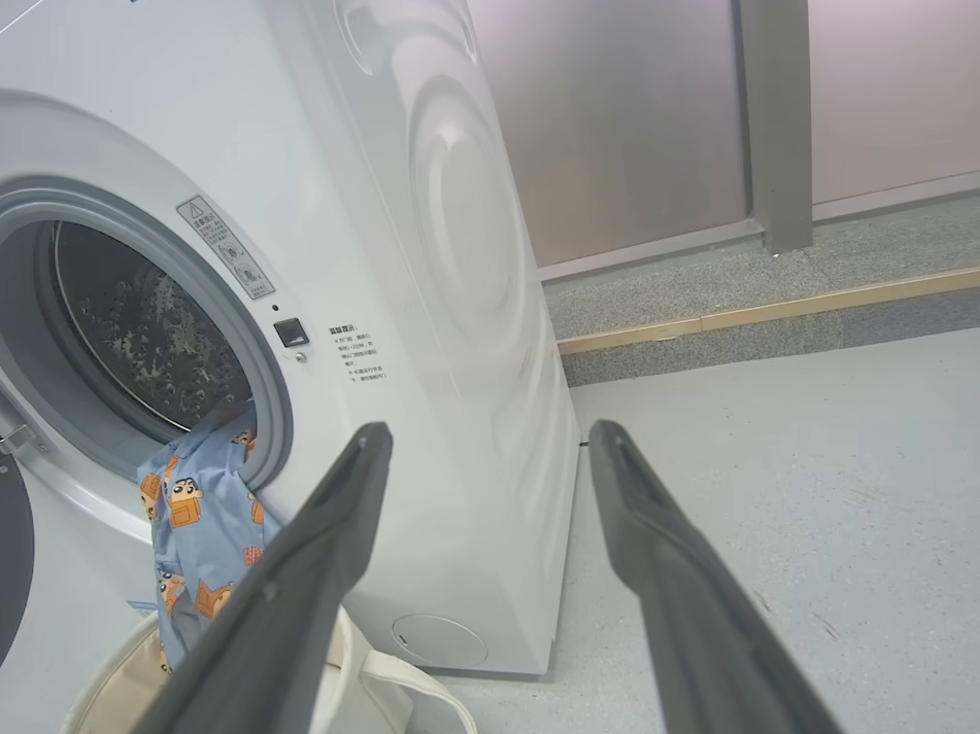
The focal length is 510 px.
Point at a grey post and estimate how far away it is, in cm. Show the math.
Pixel: (772, 116)
Edge pixels: (740, 125), (811, 122)
Size in the image = sqrt((811 - 740)^2 + (125 - 122)^2) = 71 px
Real size ≈ 13.3 cm
Distance = focal length * real size / size in the image = 510 * 13.3 / 71 = 95.5 cm
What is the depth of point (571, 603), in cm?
64.4
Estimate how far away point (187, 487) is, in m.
0.514
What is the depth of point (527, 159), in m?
1.170
